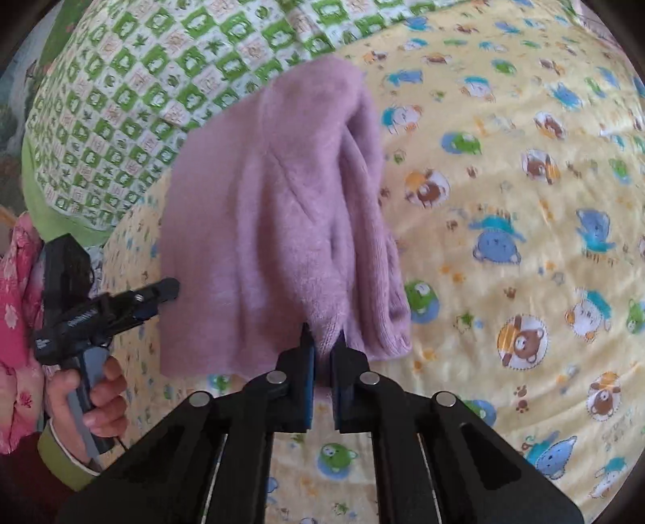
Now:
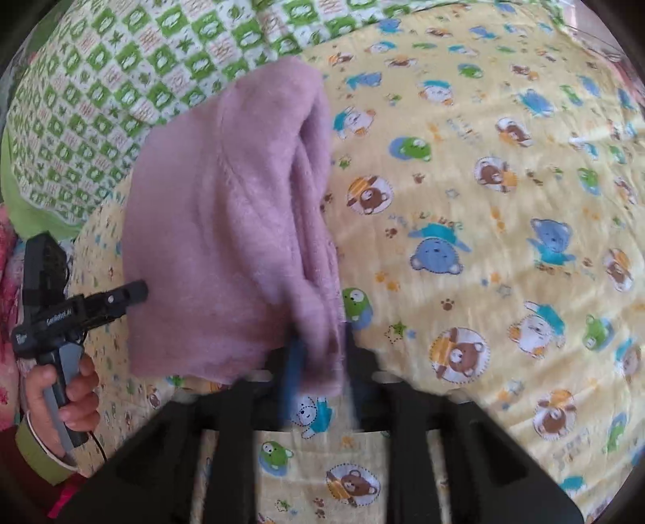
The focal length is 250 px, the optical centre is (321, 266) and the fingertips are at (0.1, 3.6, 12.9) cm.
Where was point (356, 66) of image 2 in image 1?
[394, 63]
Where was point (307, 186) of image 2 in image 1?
[363, 179]
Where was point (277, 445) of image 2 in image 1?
[340, 446]
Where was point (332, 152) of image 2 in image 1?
[384, 147]
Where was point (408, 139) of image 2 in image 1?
[458, 134]
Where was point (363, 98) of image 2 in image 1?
[407, 95]
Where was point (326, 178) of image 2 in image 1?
[381, 172]
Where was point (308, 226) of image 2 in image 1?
[366, 219]
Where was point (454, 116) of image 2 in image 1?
[497, 111]
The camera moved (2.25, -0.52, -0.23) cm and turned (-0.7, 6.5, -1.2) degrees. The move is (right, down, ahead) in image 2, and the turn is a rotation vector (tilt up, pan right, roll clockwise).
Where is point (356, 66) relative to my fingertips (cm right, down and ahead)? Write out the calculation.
Same point in image 1: (394, 63)
Lens distortion: too large to triangulate
Depth by eye: about 19.9 cm
Right of the camera: about 3.8 cm
Down from the camera: about -21.1 cm
Offset = (right, down, depth) - fingertips = (3.8, -21.1, 19.9) - (0.1, 3.6, 12.9) = (3.7, -24.7, 7.0) cm
Is that point where the fingertips would close? no
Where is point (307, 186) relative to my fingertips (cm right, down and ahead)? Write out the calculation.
Same point in image 1: (363, 179)
Lens distortion: too large to triangulate
Depth by eye: about 14.9 cm
Right of the camera = (x - centre x) * depth / focal length = (307 - 321) * 14.9 / 250 = -0.8 cm
Down from the camera = (y - centre y) * depth / focal length = (186 - 266) * 14.9 / 250 = -4.8 cm
Offset = (right, down, depth) - fingertips = (-0.8, -4.8, 14.9) - (0.1, 3.6, 12.9) = (-0.9, -8.4, 2.0) cm
Is that point where the fingertips would close? no
